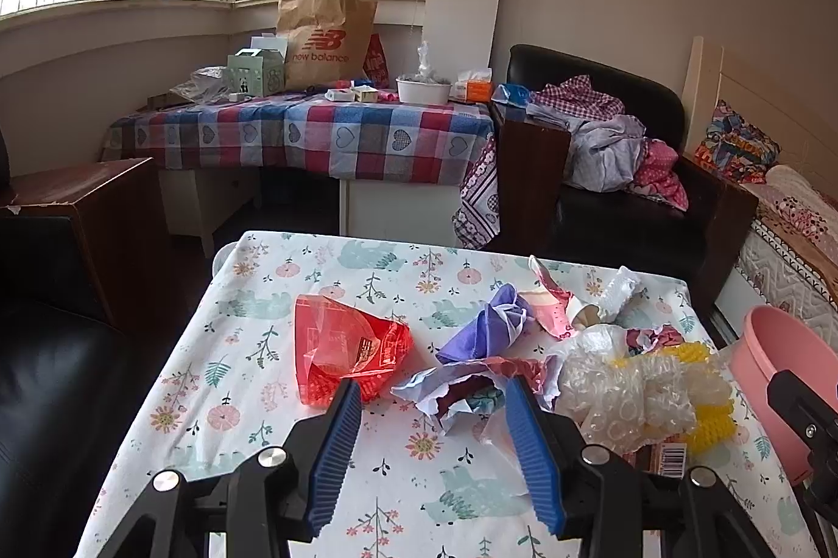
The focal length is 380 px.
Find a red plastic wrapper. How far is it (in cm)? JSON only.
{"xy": [341, 341], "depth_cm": 26.4}
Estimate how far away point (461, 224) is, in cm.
102.8
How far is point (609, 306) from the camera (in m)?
0.35
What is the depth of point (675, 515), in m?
0.06
